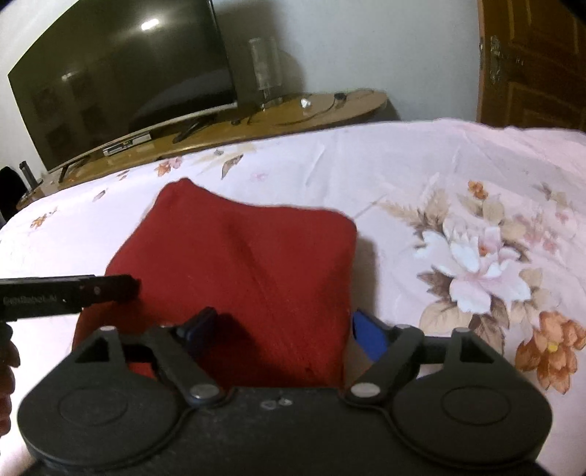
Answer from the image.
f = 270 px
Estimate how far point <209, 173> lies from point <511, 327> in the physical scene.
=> Around 0.414 m
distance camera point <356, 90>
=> Around 0.909 m
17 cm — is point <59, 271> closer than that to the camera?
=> No
